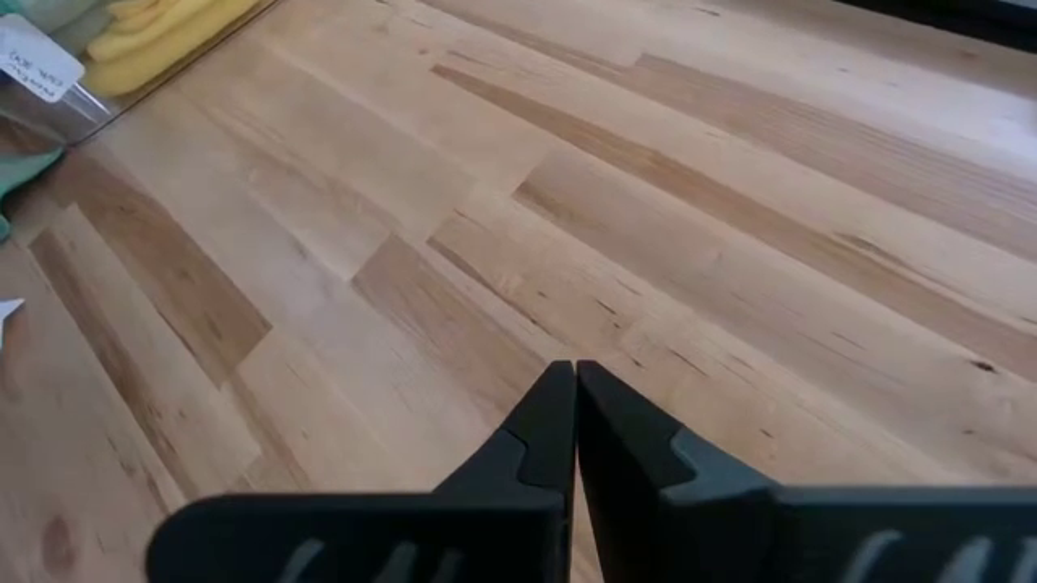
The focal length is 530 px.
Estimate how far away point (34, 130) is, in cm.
45.0
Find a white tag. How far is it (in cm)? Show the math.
Position in the image: (38, 62)
Endpoints: (15, 78), (47, 38)
Apparent span = sqrt((47 - 15)^2 + (78 - 38)^2) = 51 px
Actual span ≈ 3.7 cm
Distance from the camera = focal length * actual span / apparent span = 530 * 3.7 / 51 = 38.5 cm
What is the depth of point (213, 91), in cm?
40.5
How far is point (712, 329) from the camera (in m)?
0.229
